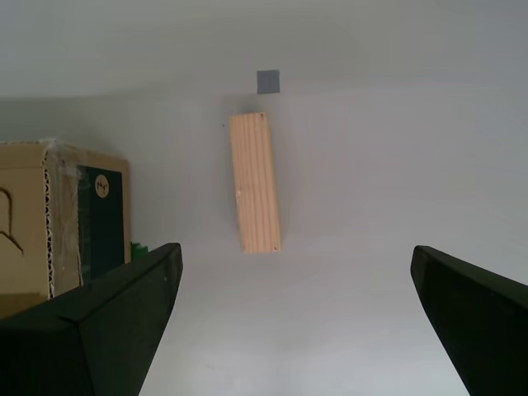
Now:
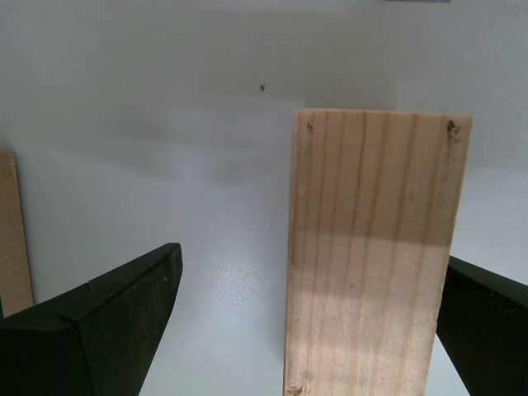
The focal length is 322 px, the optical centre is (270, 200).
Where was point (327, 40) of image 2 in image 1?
[243, 109]
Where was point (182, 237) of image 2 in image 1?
[198, 187]
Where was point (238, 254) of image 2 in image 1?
[221, 191]
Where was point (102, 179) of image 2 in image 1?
[165, 168]
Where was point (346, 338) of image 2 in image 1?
[248, 173]
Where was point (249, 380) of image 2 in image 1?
[232, 256]
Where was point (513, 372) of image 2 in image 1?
on the gripper
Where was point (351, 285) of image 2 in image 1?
[247, 157]
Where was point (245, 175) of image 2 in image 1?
[221, 158]
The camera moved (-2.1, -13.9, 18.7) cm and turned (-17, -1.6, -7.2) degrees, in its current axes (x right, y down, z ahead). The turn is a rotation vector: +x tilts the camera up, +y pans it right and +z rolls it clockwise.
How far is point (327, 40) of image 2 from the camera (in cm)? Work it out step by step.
Same point in image 1: (243, 109)
Lens distortion: small
Corrected for the turn = (243, 109) rotated by (17, 1.6, 7.2) degrees = (269, -10)
Shift in x = 269 - 327 = -58 px
Pixels from centre = 269 - 270 = -1 px
Depth = (focal length * move right - pixels from centre * move ahead) / shift = (322 * (-2.1) - (-1) * 18.7) / (-58) = (-676.2 - (-18.7)) / (-58) = -657.5 / (-58) = 11.3 cm
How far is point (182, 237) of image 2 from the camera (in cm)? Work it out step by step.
Same point in image 1: (198, 187)
Lens distortion: small
Corrected for the turn = (198, 187) rotated by (17, 1.6, 7.2) degrees = (212, 79)
Shift in y = 79 - 237 = -158 px
Pixels from centre = 79 - 200 = -121 px
Depth = (focal length * move down - pixels from centre * move ahead) / shift = (322 * (-13.9) - (-121) * 18.7) / (-158) = (-4475.8 - (-2262.7)) / (-158) = -2213.1 / (-158) = 14.0 cm
